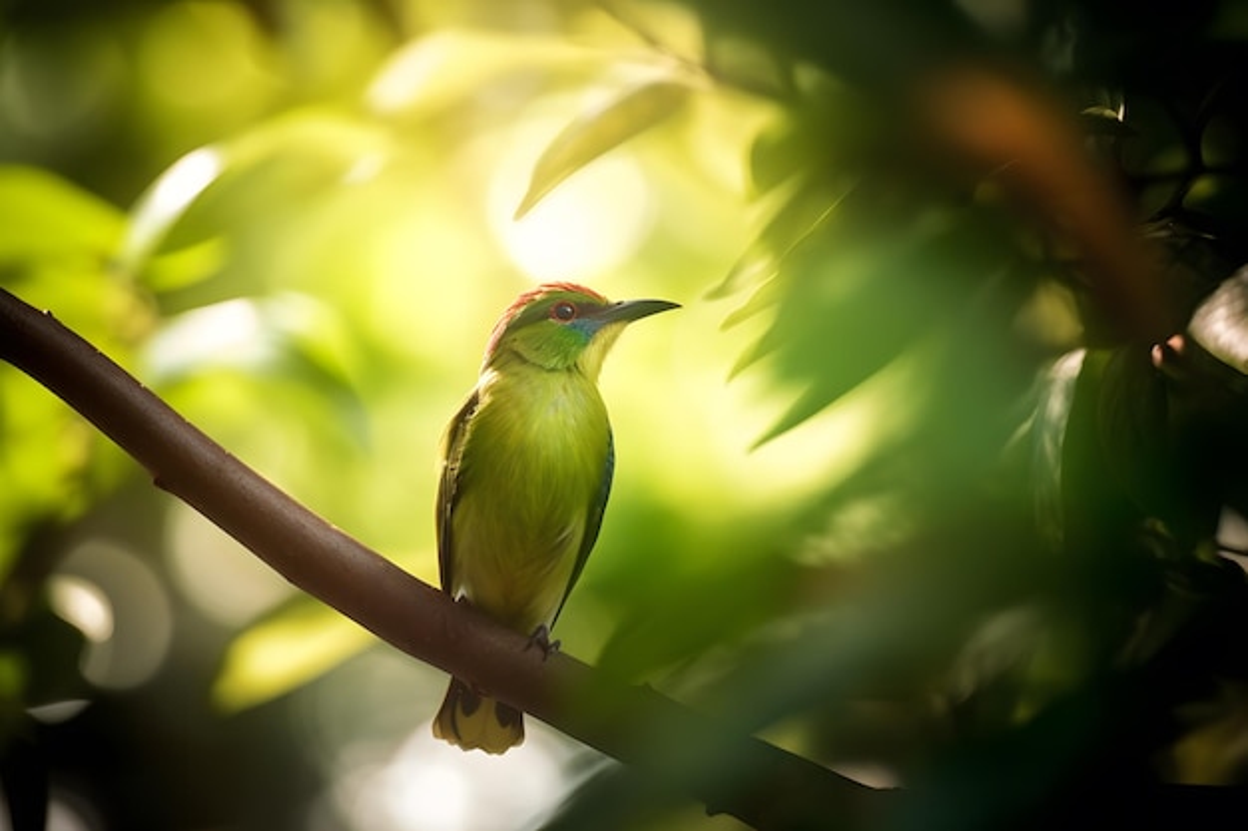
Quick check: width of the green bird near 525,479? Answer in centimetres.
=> The green bird near 525,479: about 4.9 centimetres.
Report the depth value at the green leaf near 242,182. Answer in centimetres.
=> 57.1 centimetres, roughly.
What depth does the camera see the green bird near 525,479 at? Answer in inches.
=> It's 24.8 inches away.
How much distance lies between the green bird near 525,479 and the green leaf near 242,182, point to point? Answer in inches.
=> I get 5.0 inches.
